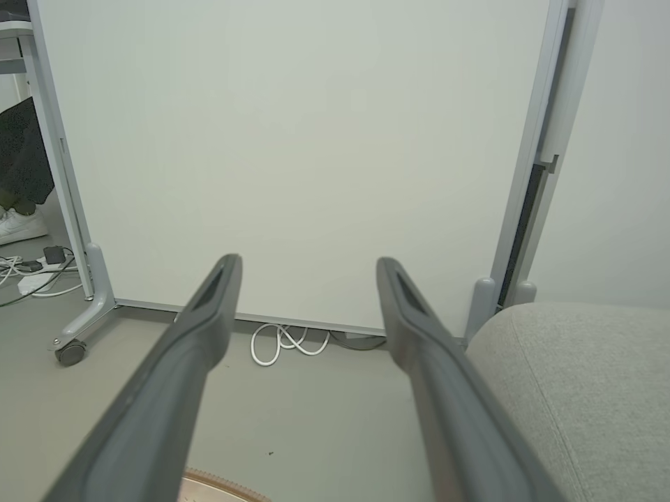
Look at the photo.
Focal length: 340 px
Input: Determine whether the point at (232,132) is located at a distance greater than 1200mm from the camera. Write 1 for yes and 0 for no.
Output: 0
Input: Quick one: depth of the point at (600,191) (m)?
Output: Its depth is about 0.644m.
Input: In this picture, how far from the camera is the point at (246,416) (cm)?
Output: About 68.3cm from the camera.
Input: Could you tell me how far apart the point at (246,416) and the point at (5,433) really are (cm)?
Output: 47.5cm or so.
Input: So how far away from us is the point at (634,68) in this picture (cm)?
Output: About 55.6cm.
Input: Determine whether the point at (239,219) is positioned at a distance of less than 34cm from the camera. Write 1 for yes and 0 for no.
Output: 0
